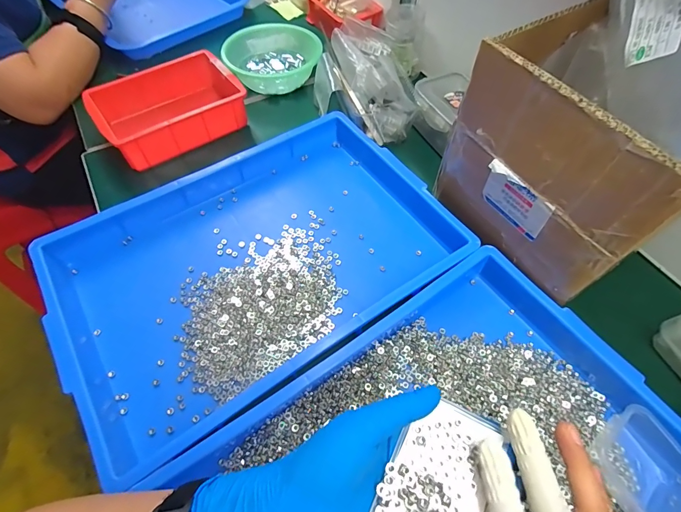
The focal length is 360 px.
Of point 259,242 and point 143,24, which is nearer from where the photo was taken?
point 259,242

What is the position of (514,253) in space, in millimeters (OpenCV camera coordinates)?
(193, -3, 403)

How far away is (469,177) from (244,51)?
1.546 ft

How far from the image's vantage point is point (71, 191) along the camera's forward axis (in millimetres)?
835

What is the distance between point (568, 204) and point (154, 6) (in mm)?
949

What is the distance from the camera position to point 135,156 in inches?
19.50

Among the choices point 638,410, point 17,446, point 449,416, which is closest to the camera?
point 449,416

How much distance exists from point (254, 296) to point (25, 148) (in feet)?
2.140

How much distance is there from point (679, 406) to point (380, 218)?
382 millimetres

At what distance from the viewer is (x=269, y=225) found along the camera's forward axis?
1.544ft

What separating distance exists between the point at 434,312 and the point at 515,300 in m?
0.095

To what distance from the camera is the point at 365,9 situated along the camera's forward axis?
68.5 cm

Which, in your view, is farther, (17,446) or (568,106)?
(17,446)

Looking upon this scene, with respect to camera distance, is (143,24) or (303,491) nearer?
(303,491)

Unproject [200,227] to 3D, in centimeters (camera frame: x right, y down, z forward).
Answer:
(-18.0, -3.7, 46.8)

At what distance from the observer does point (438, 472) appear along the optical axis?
21.6cm

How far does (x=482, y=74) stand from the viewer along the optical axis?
0.331 m

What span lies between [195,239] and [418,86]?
386 millimetres

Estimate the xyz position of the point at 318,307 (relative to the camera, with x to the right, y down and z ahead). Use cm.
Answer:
(-2.5, 5.9, 41.1)

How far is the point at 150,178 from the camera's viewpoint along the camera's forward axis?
0.530 m

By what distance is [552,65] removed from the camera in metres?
0.393

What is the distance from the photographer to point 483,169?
38.4cm

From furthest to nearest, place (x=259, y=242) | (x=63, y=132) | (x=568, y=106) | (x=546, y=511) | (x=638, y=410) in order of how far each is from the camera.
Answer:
(x=63, y=132) → (x=259, y=242) → (x=638, y=410) → (x=568, y=106) → (x=546, y=511)
